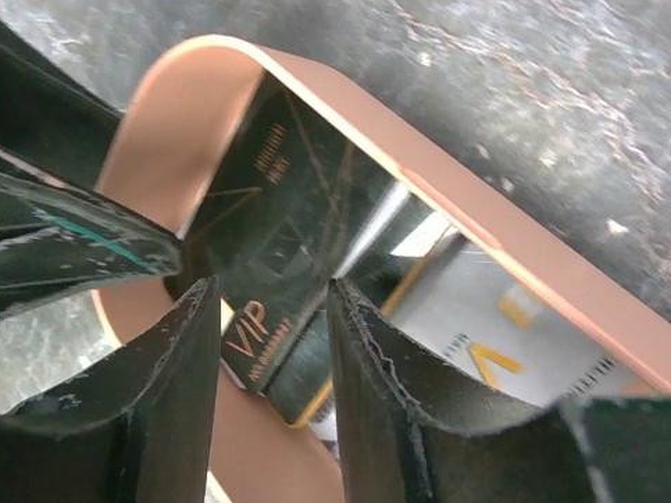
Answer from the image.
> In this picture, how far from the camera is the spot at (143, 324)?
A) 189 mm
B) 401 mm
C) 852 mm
A
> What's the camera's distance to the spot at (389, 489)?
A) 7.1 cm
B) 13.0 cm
A
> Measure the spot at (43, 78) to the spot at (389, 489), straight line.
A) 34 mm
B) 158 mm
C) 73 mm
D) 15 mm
B
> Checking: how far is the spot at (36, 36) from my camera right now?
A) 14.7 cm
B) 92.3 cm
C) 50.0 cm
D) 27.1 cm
D
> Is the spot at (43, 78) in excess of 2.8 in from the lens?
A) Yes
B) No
A
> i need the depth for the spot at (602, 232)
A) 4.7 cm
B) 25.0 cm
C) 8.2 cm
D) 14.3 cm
D
